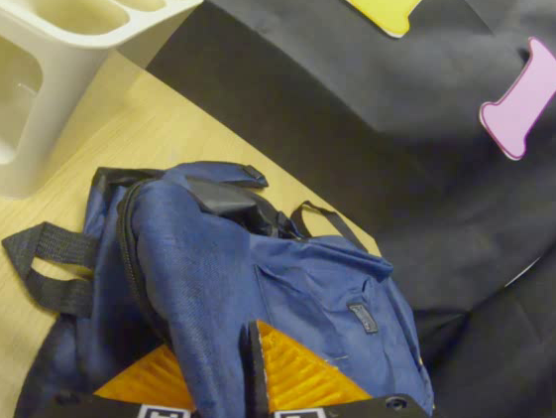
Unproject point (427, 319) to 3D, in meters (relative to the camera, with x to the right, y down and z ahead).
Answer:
(0.428, 0.340, 0.794)

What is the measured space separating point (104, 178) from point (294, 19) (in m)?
0.47

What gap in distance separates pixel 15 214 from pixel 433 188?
69.4cm

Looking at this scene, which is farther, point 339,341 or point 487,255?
point 487,255

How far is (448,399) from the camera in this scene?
59.8cm

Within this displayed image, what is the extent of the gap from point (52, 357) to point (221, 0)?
0.61 m

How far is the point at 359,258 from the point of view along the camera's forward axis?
14.00 inches

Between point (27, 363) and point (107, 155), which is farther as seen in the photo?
point (107, 155)

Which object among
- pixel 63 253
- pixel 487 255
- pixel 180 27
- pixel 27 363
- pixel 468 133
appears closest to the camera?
pixel 27 363

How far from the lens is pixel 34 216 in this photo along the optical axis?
18.2cm

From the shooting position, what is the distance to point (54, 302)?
14.2 centimetres

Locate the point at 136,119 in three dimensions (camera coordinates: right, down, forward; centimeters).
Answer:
(-17.9, -13.2, 37.7)

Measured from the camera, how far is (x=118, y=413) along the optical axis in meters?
0.06

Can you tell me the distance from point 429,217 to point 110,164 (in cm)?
63.9

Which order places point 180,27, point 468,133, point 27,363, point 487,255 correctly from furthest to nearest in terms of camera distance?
point 487,255
point 468,133
point 180,27
point 27,363

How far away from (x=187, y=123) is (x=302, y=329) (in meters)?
0.39

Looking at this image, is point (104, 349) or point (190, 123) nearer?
point (104, 349)

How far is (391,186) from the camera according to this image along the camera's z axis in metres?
0.64

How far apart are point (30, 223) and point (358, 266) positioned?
0.32 m

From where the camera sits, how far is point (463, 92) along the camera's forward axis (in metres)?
0.53

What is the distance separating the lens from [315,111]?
56.7cm

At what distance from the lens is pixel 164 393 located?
82 mm

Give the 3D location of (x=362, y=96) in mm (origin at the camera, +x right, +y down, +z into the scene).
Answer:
(159, -228, 550)
